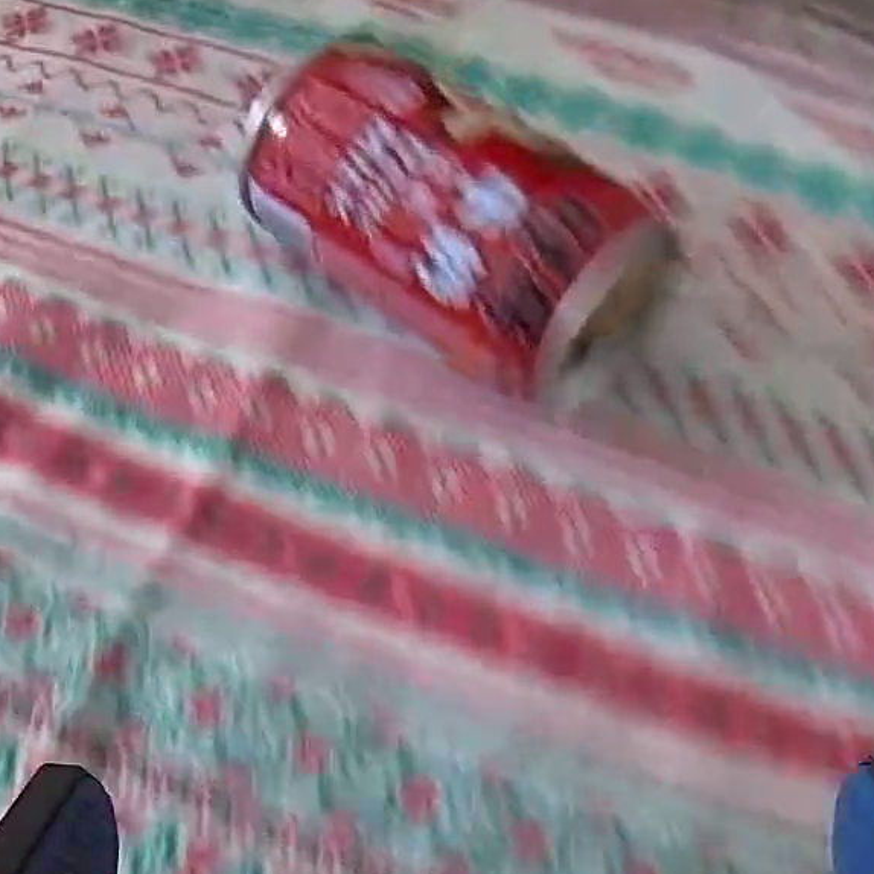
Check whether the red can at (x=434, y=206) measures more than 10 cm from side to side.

no

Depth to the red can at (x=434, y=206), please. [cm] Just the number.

19.9

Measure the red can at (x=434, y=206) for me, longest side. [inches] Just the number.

3.5

